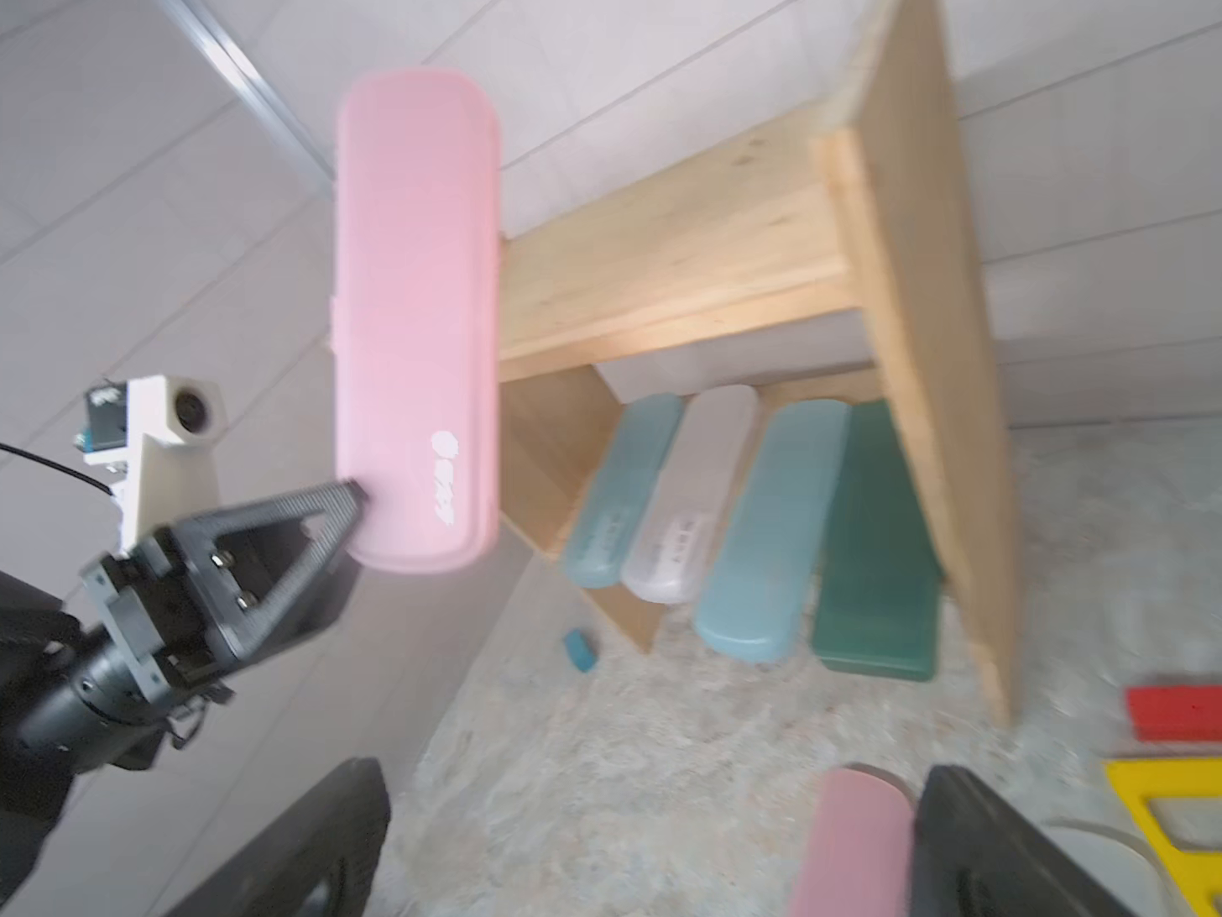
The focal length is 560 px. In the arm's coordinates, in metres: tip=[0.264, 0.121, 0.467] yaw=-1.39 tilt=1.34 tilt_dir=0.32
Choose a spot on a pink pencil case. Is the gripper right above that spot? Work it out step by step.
Pink pencil case: pixel (416, 322)
Going straight down, the gripper lands: below the picture
Offset right in the picture ≈ -0.108 m
Offset up in the picture ≈ 0.198 m
Picture right, in the arm's axes = (cos(yaw), sin(yaw)) = (cos(-1.39), sin(-1.39)) = (0.180, -0.984)
Picture up, in the arm's axes = (-sin(yaw), cos(yaw)) = (0.984, 0.180)
Move = offset right * picture right + offset up * picture up = -0.108 * (0.180, -0.984) + 0.198 * (0.984, 0.180) = (0.175, 0.142) m
Goal = tip + move = (0.264, 0.121) + (0.175, 0.142) = (0.439, 0.263) m
Distance to move = sqrt(0.175^2 + 0.142^2) = 0.225 m
Lined up (within 0.02 m)? 0.225 >= 0.02, so no
